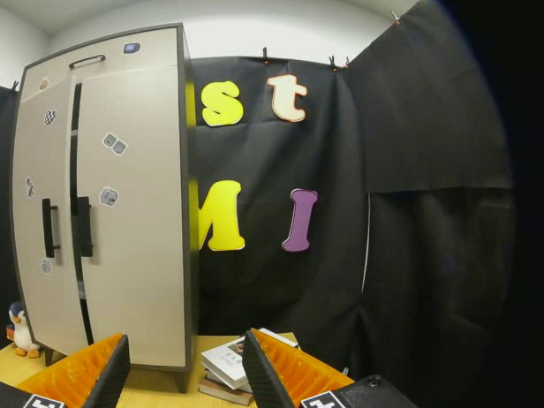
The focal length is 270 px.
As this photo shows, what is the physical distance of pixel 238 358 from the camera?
605 millimetres

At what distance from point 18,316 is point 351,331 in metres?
1.470

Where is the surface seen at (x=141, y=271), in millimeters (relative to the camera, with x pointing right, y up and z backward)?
(-274, -162, -505)

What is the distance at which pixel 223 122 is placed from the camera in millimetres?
1116

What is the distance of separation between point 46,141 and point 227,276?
908 millimetres

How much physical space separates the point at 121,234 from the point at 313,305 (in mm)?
973

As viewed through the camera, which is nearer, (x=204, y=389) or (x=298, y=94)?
(x=204, y=389)

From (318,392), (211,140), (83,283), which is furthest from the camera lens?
(211,140)

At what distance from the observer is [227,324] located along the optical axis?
3.585ft

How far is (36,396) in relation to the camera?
3.6cm

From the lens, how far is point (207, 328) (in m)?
1.070

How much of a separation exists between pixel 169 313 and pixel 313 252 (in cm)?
78.7

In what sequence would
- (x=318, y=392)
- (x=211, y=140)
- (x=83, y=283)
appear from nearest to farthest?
(x=318, y=392) → (x=83, y=283) → (x=211, y=140)

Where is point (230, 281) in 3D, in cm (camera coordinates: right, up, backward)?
(-16.8, -37.3, -109.7)

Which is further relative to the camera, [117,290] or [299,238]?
[299,238]

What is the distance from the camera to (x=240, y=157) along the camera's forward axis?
1124mm

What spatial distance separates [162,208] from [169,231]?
5.7 centimetres

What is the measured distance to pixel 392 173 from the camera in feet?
3.571

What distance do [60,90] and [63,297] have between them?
2.096 feet

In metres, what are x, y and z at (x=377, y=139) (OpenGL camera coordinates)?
(0.542, 0.359, -1.154)

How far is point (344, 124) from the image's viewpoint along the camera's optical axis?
125.3 cm

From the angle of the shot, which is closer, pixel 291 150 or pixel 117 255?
pixel 117 255

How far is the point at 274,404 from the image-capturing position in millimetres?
79
